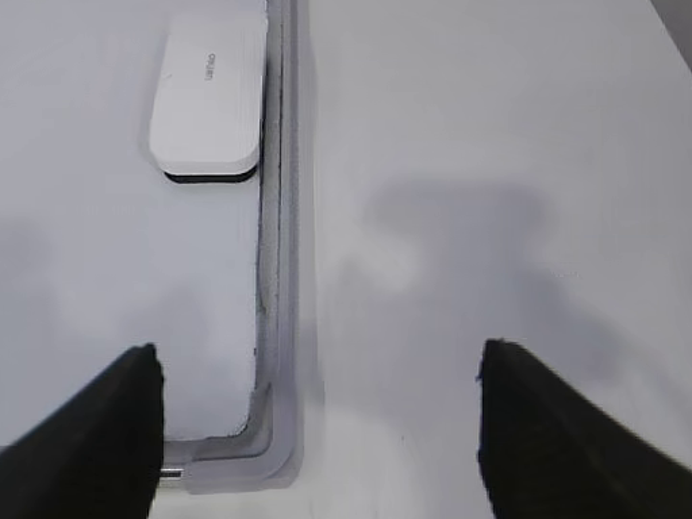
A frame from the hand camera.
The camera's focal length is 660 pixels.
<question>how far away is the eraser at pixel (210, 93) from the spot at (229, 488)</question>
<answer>215mm</answer>
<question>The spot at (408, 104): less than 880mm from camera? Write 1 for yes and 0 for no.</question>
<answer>1</answer>
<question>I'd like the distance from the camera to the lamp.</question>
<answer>I can't tell, because I don't see any lamp.</answer>
